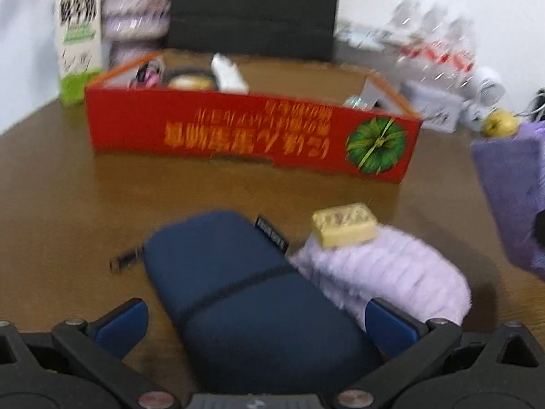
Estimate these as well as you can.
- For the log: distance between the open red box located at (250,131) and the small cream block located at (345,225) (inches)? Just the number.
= 6
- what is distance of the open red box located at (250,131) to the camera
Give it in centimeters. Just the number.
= 30
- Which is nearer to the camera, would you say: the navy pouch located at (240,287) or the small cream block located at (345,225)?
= navy pouch
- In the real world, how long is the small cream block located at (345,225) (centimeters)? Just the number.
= 3
